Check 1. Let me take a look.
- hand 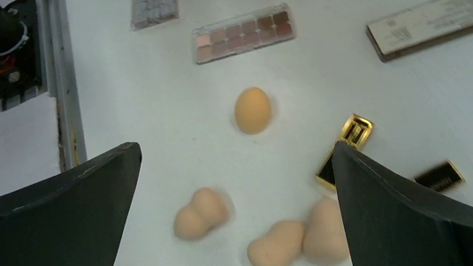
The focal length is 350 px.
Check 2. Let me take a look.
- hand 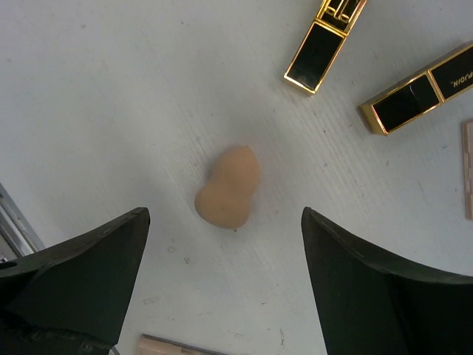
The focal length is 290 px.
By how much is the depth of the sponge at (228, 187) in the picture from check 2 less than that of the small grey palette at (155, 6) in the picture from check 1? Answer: 31.8 cm
